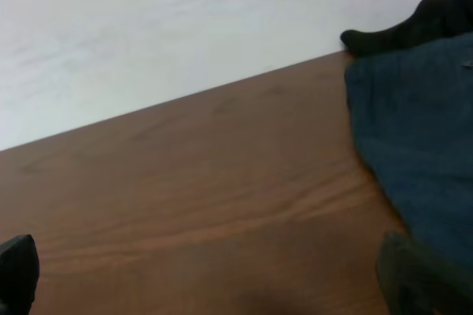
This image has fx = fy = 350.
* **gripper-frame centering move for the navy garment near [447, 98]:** right by 22 cm; down by 3 cm
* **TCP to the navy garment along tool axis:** 23 cm
